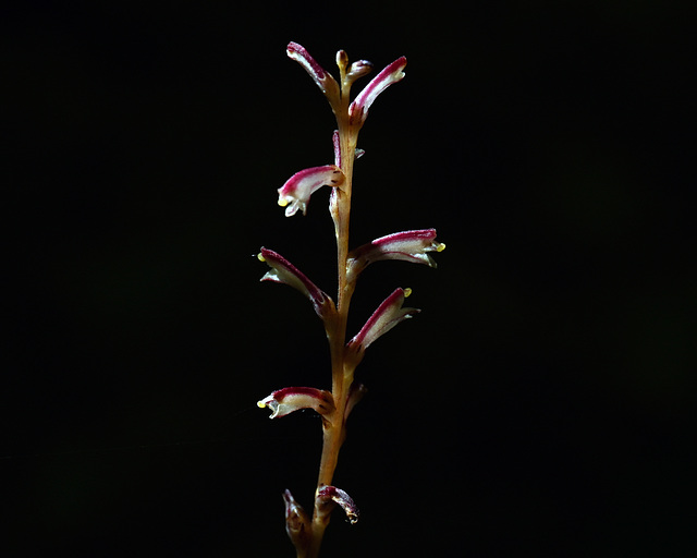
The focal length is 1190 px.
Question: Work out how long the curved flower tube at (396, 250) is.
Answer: approx. 1.1 cm

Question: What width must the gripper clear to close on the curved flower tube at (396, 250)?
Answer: approx. 0.3 cm

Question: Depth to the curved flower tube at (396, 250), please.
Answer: approx. 13.3 cm

